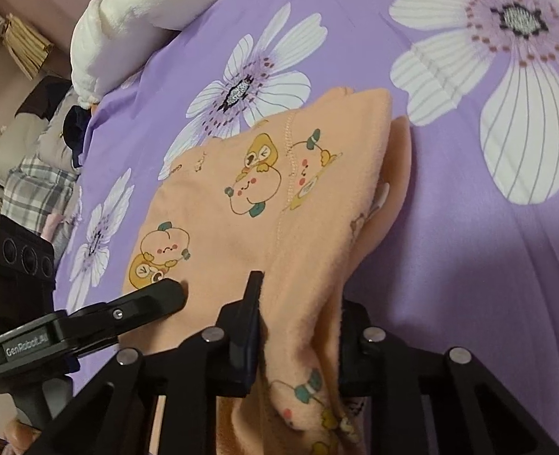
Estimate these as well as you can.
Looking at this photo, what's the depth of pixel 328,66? Roughly 8.2 inches.
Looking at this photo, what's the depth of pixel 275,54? Roughly 10.7 inches.
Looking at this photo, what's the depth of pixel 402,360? Roughly 2.6 inches.
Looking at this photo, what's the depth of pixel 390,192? Roughly 4.6 inches.
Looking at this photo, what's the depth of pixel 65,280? Roughly 18.1 inches.
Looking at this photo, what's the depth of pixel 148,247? Roughly 7.1 inches.
